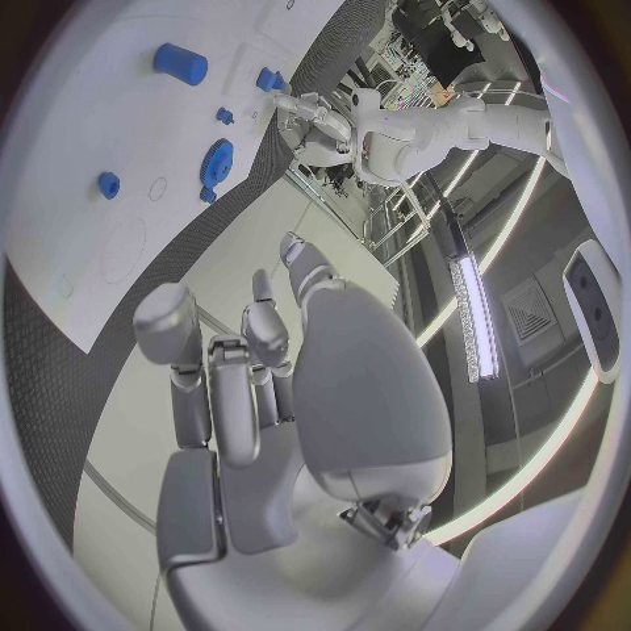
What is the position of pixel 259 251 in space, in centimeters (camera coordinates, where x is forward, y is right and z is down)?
(118.6, -34.6, -35.6)

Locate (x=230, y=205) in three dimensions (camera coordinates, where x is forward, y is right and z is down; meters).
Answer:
(0.405, -0.205, -0.229)

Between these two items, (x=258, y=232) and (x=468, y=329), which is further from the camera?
(x=258, y=232)

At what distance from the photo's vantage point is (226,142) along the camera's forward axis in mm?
189

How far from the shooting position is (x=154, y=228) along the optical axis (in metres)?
0.16

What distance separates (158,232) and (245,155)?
0.689ft

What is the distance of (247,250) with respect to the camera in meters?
1.13

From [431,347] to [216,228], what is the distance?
2.73 meters

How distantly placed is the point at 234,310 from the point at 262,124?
37.86 inches

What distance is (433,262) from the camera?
257.6 centimetres

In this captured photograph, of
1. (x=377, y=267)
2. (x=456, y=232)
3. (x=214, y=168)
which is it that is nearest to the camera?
(x=214, y=168)

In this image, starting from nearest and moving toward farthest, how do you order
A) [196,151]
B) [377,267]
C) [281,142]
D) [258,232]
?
[196,151] < [281,142] < [258,232] < [377,267]

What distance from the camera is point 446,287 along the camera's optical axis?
220.4cm

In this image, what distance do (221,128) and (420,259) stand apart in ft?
11.44

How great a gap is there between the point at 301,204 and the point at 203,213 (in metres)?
1.15

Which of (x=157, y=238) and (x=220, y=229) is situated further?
(x=220, y=229)

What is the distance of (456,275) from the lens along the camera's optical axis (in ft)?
1.77

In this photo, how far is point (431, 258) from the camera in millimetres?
2624

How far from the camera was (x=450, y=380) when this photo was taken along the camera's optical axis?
1858 millimetres

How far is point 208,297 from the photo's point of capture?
98.9 centimetres

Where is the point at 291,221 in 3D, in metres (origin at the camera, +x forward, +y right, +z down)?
(1.304, -0.141, -0.582)

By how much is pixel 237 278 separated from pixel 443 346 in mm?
2587

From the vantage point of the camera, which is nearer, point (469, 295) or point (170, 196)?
point (170, 196)
